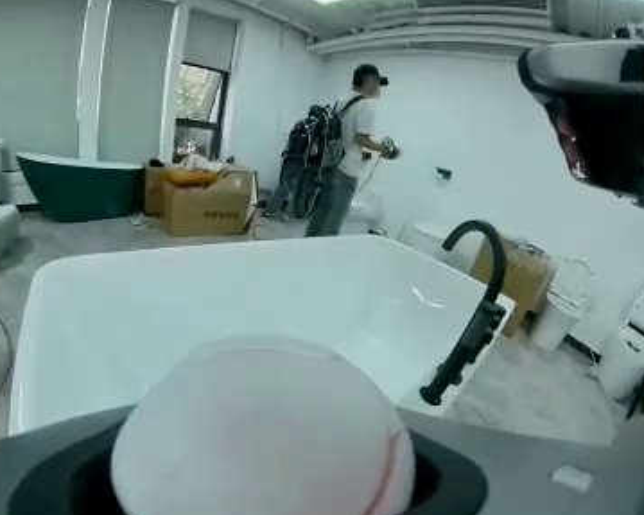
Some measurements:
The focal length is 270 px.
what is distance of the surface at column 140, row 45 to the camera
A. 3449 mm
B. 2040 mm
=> B
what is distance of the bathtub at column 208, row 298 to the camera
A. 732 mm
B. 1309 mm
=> A
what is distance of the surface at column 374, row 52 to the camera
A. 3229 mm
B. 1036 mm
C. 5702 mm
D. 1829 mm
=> A
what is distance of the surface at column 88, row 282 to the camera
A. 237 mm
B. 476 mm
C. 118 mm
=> B
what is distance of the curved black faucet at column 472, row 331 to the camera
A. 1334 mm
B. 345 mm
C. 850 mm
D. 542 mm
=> B
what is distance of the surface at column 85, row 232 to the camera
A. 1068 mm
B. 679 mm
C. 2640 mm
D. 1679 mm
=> D
